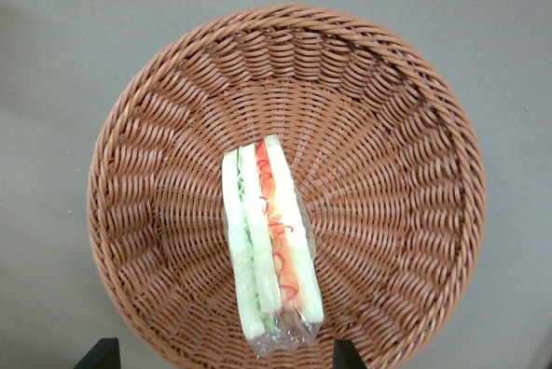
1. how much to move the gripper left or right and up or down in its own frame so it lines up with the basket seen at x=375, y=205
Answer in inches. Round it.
4 in right and 2 in up
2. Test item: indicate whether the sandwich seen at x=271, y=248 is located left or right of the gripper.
right
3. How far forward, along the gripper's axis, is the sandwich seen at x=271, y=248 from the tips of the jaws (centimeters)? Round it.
about 6 cm
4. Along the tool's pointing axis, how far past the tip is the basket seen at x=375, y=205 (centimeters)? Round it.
about 14 cm
